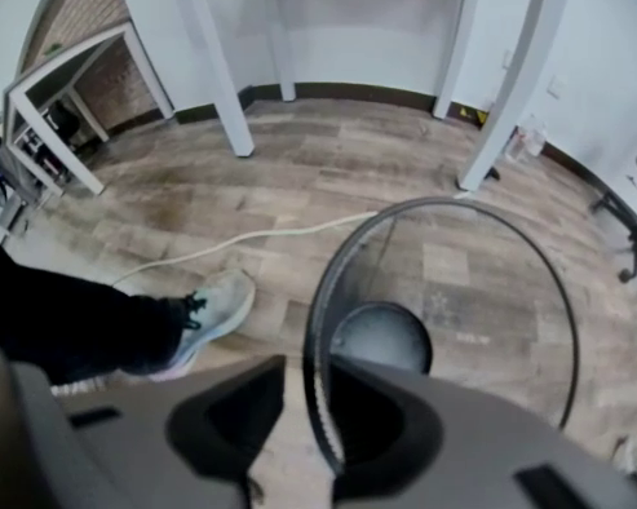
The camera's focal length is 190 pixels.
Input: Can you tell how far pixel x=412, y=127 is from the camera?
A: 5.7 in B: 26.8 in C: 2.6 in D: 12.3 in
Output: B: 26.8 in
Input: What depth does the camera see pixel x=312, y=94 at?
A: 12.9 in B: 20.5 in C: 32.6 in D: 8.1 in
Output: C: 32.6 in
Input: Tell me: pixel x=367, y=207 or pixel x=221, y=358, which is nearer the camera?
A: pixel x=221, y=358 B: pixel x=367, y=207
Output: A: pixel x=221, y=358
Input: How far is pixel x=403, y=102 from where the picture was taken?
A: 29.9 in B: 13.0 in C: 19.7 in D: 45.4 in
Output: A: 29.9 in
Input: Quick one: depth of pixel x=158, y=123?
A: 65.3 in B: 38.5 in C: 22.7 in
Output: B: 38.5 in
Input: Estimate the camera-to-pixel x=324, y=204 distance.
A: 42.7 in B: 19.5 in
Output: B: 19.5 in
